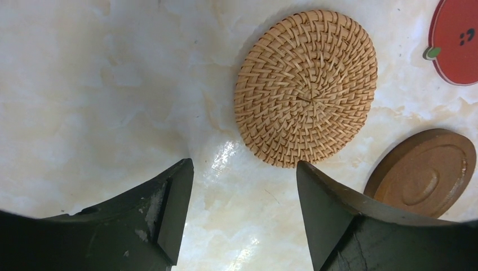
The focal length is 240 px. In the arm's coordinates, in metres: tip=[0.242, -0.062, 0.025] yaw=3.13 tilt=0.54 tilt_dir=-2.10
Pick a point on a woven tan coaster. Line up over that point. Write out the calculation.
Woven tan coaster: pixel (306, 87)
Spot straight below the gripper: (236, 156)
Gap right in the image ≈ 0.042 m
Gap up in the image ≈ 0.045 m
Image right, in the arm's axes = (cos(yaw), sin(yaw)) = (cos(3.13), sin(3.13)) = (-1.000, 0.012)
Image up, in the arm's axes = (-sin(yaw), cos(yaw)) = (-0.012, -1.000)
Move = gap right × image right + gap up × image up = 0.042 × (-1.000, 0.012) + 0.045 × (-0.012, -1.000) = (-0.043, -0.044) m
New position = tip + move = (0.242, -0.062) + (-0.043, -0.044) = (0.199, -0.106) m
Distance to move = √((-0.043)² + (-0.044)²) = 0.062 m
Lined up already (within 0.02 m)? 0.062 ≥ 0.02, so no
